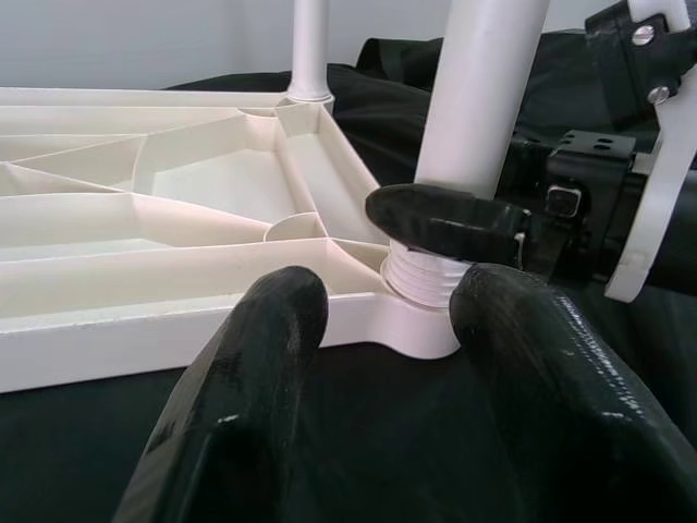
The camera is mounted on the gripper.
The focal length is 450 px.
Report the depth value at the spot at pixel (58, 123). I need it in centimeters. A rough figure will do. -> Roughly 32 centimeters from the viewpoint.
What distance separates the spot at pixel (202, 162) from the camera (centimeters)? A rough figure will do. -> I'd say 35 centimeters.
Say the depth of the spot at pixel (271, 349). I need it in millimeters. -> 68 millimeters or so.
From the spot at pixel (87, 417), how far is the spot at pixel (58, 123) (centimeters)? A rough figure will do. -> About 24 centimeters, straight-line.
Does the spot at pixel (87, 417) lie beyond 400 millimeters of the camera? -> nope
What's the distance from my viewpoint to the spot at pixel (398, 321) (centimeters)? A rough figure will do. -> Approximately 21 centimeters.
